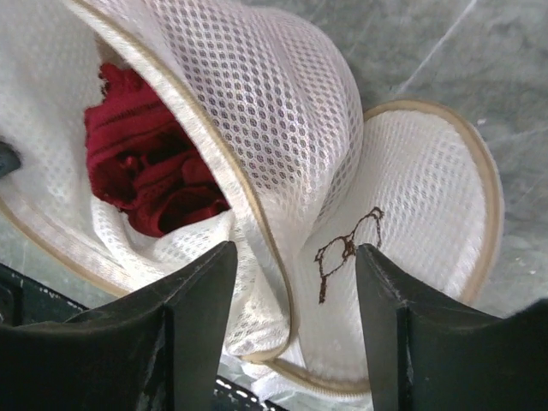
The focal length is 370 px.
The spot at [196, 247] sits 180 mm from the camera.
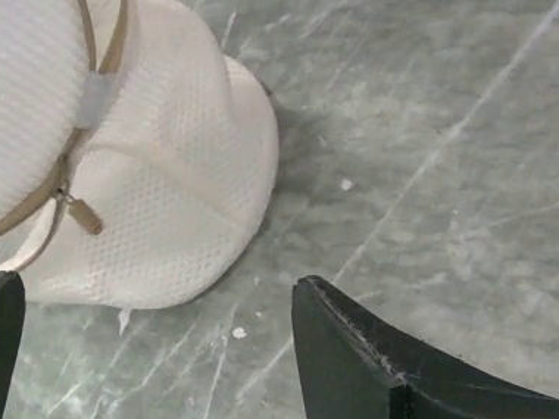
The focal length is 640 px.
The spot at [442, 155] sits 304 mm from the camera.
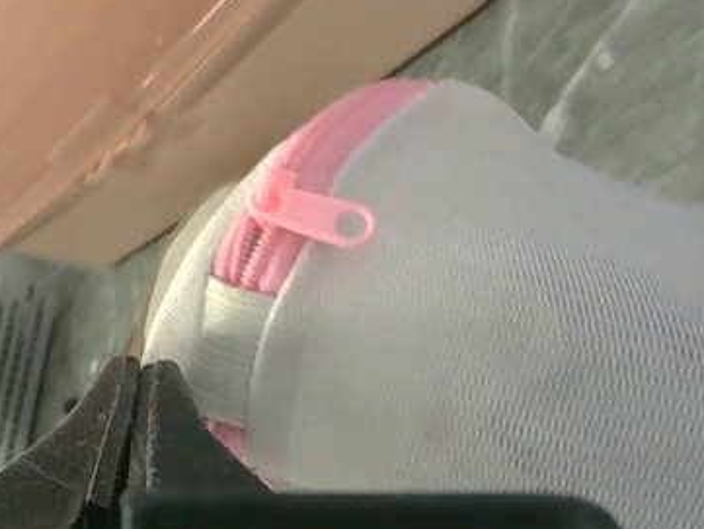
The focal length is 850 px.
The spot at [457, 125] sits 173 mm from the camera.
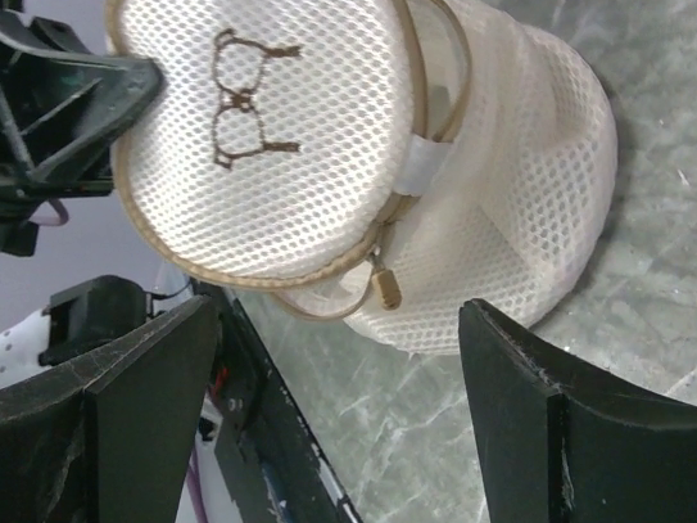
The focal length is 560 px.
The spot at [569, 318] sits 231 mm from the camera.
